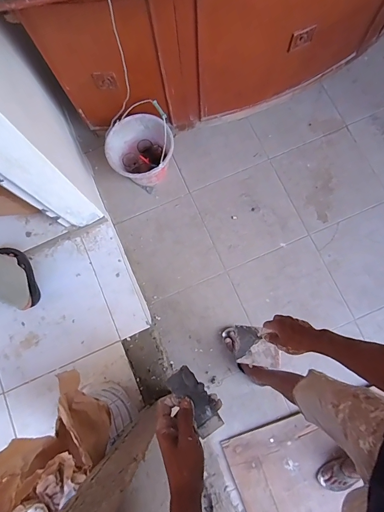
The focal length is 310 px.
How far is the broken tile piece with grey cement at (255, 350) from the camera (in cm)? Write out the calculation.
Opposite edges: (234, 351), (280, 351)
Actual span ≈ 10.6 cm
Apparent span = 280 − 234 = 46 px
Depth = focal length × actual span / apparent span = 310 × 10.6 / 46 = 71.4 cm
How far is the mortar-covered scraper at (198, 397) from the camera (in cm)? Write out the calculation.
Opposite edges: (178, 369), (217, 429)
Actual span ≈ 10.8 cm
Apparent span = √((217 − 178)² + (429 − 369)²) = 72 px
Depth = focal length × actual span / apparent span = 310 × 10.8 / 72 = 46.5 cm
